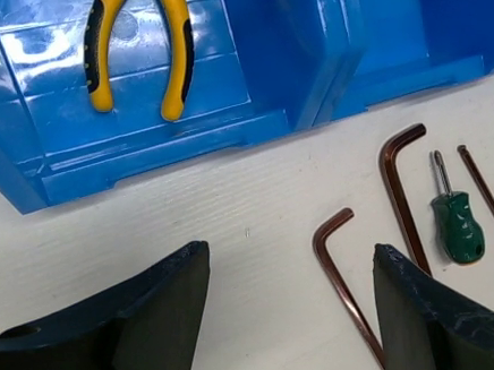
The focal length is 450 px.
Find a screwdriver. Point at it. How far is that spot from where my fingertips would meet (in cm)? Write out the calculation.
Where the fingertips would meet: at (289, 253), depth ≈ 14.9 cm
Screwdriver: at (458, 230), depth ≈ 36.0 cm
Ahead = object depth - fingertip depth = 36.0 - 14.9 = 21.1 cm
Right of the fingertips ≈ 13.0 cm
Down from the fingertips ≈ 0.5 cm
Straight-line distance = sqrt(ahead^2 + right^2 + down^2) = sqrt(21.1^2 + 13.0^2 + 0.5^2) = 24.8 cm
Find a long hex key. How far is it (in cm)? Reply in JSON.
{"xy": [345, 215], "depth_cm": 33.4}
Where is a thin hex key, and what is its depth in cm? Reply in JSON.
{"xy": [463, 151], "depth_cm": 37.9}
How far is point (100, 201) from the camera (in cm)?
26.5
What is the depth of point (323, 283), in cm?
34.1
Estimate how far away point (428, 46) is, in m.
0.344
